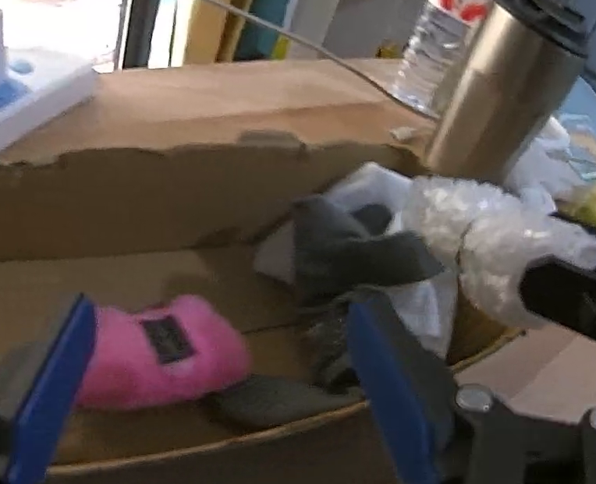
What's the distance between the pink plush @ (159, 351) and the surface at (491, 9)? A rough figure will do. 30 cm
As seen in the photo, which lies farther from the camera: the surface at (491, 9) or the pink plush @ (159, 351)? The surface at (491, 9)
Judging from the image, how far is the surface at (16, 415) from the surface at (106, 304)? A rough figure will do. 15 cm
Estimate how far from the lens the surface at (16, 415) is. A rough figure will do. 7 cm
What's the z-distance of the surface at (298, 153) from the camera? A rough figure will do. 24 cm
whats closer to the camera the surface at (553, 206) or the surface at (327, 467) The surface at (327, 467)
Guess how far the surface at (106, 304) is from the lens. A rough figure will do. 22 cm
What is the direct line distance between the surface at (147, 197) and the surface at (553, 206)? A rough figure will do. 35 cm
